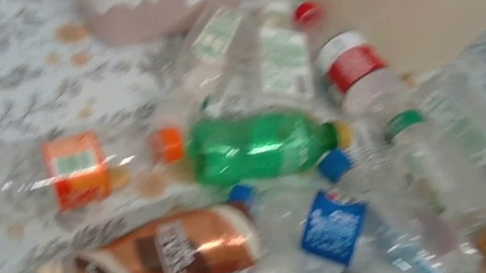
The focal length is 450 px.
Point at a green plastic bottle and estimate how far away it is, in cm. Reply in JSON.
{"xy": [272, 144], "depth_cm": 39.2}
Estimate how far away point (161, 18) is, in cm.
47.2
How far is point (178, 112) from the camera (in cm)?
40.1
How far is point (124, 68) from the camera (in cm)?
47.1
